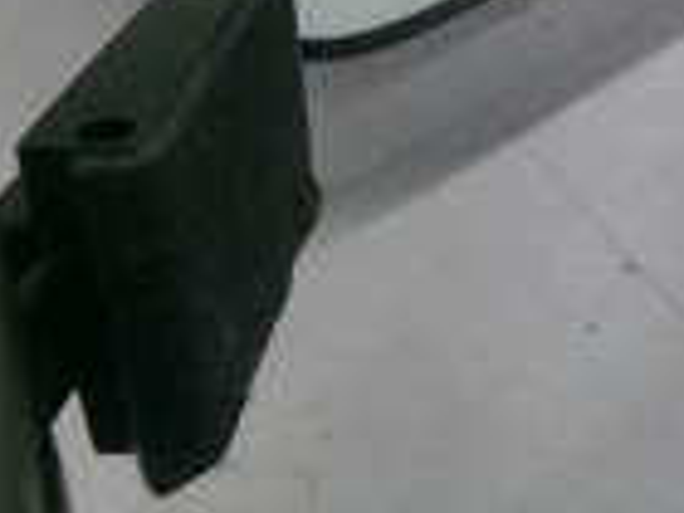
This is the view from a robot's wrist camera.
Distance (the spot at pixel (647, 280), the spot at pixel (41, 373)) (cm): 11.0
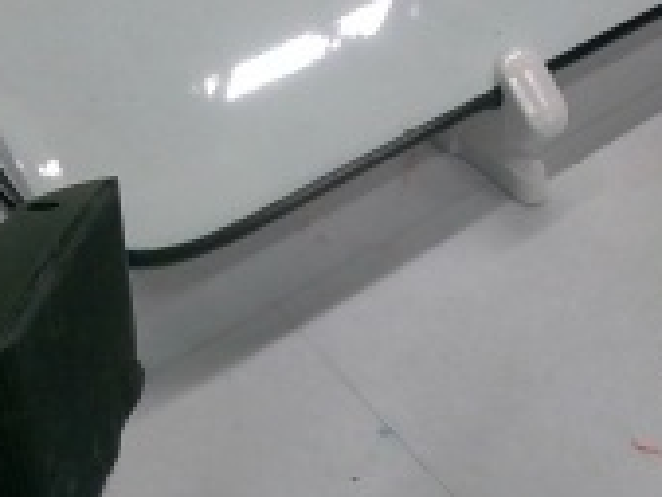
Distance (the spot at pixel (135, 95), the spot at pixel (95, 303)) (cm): 8.0
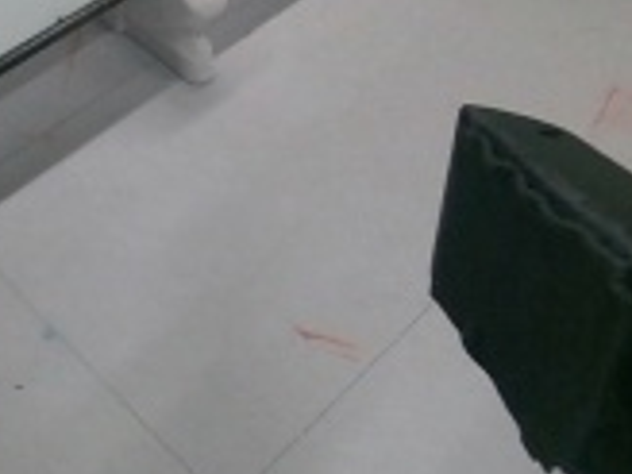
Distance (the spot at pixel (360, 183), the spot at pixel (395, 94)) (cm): 3.1
